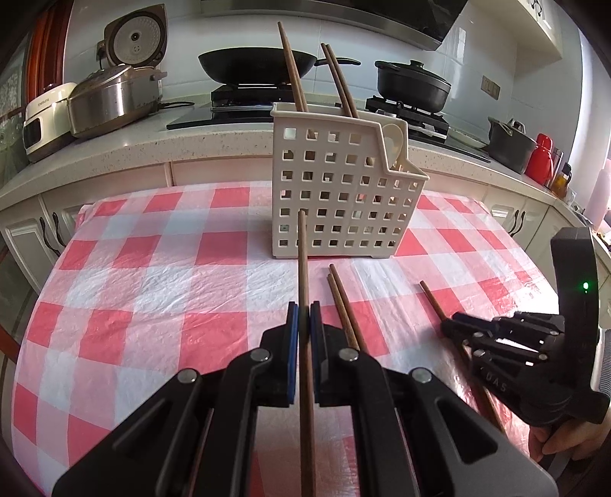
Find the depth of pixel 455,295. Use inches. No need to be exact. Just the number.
9

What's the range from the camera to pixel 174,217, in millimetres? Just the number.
291

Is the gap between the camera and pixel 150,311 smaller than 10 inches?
Yes.

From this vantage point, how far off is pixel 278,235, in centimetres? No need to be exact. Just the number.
23

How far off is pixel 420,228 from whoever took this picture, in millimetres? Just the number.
330

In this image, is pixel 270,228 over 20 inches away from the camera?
No.

